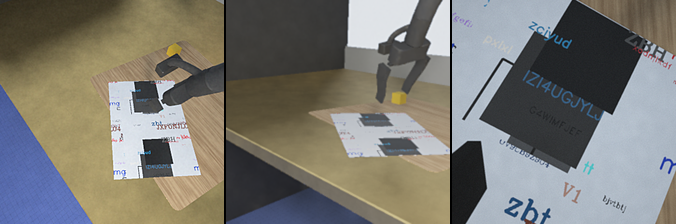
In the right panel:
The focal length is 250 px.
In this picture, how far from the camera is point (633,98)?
The camera is separated from point (633,98) by 18.4 centimetres.
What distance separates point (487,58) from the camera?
From the viewpoint of this photo, point (487,58) is 17.9 centimetres away.
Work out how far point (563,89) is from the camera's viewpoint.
From the viewpoint of this photo, point (563,89) is 18.0 centimetres away.
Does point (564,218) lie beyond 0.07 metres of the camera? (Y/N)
Y.
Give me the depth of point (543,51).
Looking through the camera, point (543,51) is about 18.3 centimetres away.
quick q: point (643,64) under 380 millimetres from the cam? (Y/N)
Y.
